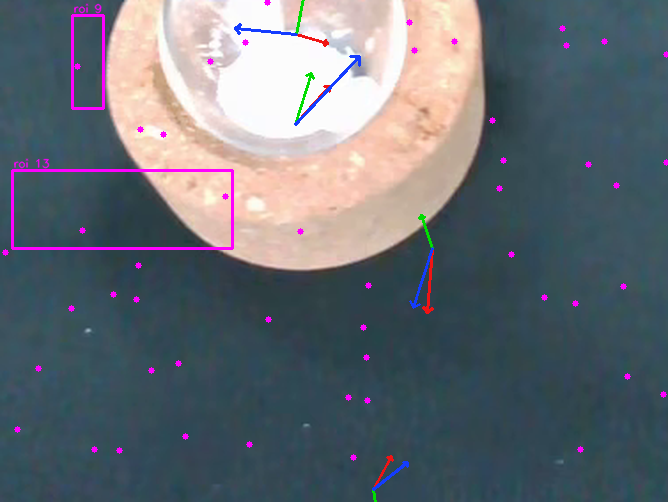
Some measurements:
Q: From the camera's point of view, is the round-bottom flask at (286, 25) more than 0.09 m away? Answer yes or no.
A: Yes
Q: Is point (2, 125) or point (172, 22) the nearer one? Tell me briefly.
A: That's point (172, 22).
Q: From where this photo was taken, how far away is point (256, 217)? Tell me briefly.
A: That's 0.211 m.
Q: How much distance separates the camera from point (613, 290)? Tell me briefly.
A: The camera is 0.223 m from point (613, 290).
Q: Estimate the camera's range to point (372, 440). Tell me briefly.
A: Estimated at 0.220 m.
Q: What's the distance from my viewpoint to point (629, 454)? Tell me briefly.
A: Roughly 0.211 m.
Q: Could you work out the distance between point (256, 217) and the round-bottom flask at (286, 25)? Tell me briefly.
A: approx 0.037 m
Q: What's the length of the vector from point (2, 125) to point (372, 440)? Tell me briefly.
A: ~0.119 m
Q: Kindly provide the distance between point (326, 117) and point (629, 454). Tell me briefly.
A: They're about 0.088 m apart.
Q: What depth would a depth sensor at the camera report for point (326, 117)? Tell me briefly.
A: Roughly 0.209 m from the viewpoint.
